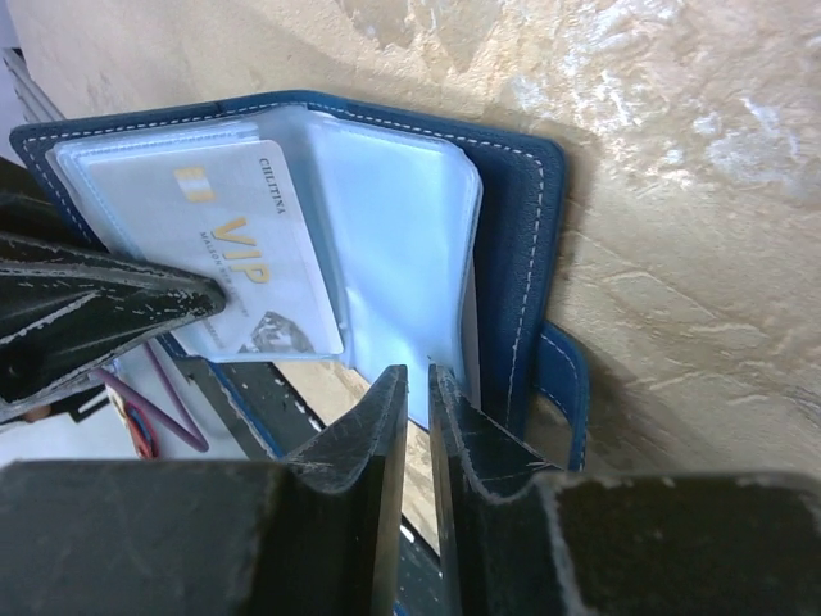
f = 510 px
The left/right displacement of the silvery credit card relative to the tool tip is 5.9 centimetres left.
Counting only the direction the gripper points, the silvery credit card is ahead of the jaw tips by 3.4 centimetres.
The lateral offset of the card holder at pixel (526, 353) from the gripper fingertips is 2.7 centimetres right.
